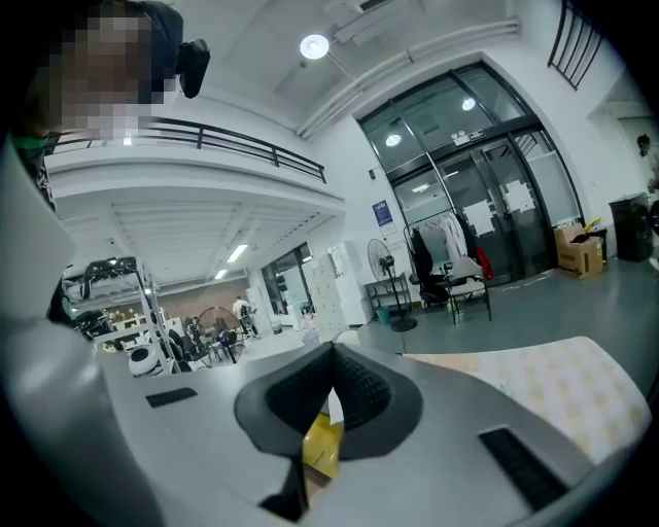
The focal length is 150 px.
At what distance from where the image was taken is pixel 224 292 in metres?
5.086

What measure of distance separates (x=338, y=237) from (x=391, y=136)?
8.728 ft

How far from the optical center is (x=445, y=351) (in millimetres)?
1343

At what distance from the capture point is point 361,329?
2724mm

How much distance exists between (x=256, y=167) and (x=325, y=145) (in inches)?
100.06

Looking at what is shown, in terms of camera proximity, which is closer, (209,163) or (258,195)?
(209,163)

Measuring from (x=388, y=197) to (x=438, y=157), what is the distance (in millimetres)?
1287

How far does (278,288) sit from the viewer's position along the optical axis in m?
5.469

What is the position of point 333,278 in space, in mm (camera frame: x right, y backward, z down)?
(-4, -3356, 268)

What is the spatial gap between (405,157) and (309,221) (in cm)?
273.0

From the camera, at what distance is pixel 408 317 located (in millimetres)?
2553

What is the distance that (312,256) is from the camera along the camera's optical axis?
4.169 metres

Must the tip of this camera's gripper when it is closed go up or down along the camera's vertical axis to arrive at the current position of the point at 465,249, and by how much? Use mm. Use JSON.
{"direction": "up", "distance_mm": 304}

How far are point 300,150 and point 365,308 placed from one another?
392.8cm

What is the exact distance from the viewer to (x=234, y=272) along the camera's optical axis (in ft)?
16.879

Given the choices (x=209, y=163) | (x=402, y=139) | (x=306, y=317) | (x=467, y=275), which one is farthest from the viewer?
(x=306, y=317)

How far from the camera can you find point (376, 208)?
296.4 cm

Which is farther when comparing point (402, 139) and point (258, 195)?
point (402, 139)

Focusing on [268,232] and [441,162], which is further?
[268,232]

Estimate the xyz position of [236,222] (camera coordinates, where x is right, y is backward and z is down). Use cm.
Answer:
(-174.4, -248.1, -78.0)

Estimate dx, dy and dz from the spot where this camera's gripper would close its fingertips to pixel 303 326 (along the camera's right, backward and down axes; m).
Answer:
(-0.889, -4.310, 1.758)

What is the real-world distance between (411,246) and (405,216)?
2.369 ft

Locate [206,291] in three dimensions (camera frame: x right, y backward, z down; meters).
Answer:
(-4.647, -4.740, 0.942)

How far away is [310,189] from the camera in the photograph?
260.2 cm

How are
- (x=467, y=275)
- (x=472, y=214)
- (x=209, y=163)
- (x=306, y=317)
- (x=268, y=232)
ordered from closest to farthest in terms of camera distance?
(x=209, y=163) → (x=467, y=275) → (x=472, y=214) → (x=268, y=232) → (x=306, y=317)

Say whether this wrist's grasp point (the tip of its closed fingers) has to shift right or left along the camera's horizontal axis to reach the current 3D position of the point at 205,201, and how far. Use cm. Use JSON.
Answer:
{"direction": "left", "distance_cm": 191.0}

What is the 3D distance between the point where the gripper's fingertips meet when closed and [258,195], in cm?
224.5
